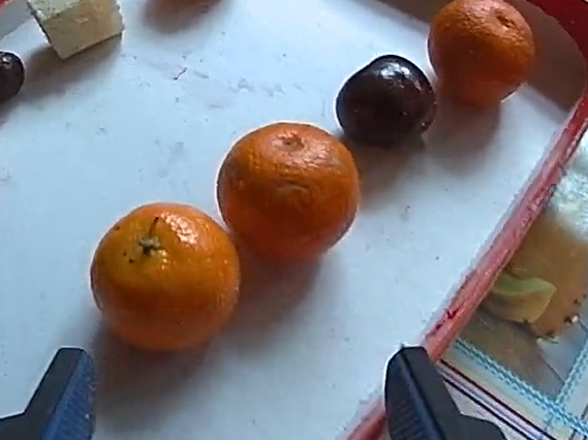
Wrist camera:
the orange @ x=167, y=265 est. width (centimeters):
3.6
the orange @ x=167, y=265 depth from viewpoint (centimeters):
14.5
